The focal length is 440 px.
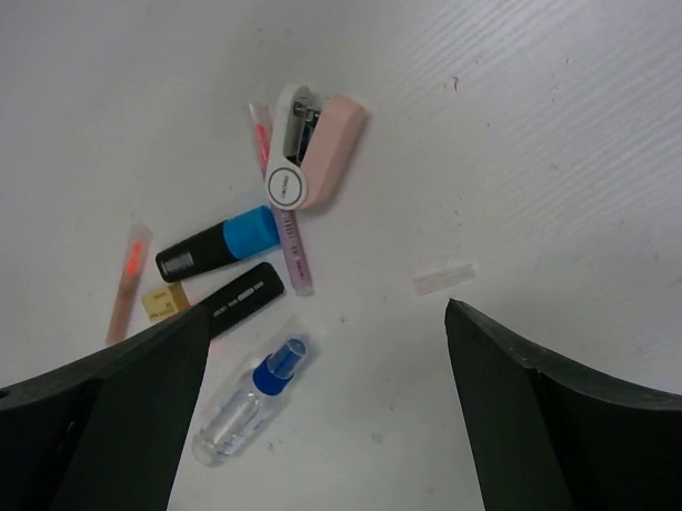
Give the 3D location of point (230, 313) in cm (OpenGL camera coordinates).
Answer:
(-7.3, -3.9, -29.1)

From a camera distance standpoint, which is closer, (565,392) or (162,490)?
(565,392)

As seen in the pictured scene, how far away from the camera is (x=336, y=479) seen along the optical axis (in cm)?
30.8

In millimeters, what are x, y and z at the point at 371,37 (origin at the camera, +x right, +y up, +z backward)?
(16, 113, -226)

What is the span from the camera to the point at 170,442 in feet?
0.37

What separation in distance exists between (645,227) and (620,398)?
165 mm

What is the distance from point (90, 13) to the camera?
0.975 ft

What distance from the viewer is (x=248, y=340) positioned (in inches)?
12.18

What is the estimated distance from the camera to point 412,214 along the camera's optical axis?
0.786 ft

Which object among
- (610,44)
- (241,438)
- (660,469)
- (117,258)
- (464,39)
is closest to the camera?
(660,469)

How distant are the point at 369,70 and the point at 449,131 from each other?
0.05 m

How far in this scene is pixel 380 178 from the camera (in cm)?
24.2

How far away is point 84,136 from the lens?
1.072 ft

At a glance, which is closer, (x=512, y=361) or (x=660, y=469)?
(x=660, y=469)

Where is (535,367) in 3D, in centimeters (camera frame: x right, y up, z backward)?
(3.9, -2.2, -8.7)

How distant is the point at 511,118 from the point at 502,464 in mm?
165

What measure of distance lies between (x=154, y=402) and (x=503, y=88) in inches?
7.71

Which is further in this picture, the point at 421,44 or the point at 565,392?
the point at 421,44

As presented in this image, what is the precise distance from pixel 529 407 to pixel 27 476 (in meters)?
0.08

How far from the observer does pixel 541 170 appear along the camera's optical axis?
0.21m

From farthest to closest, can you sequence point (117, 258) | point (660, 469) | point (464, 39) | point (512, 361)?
1. point (117, 258)
2. point (464, 39)
3. point (512, 361)
4. point (660, 469)

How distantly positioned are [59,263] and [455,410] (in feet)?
1.13

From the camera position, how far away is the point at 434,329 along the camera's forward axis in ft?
0.82
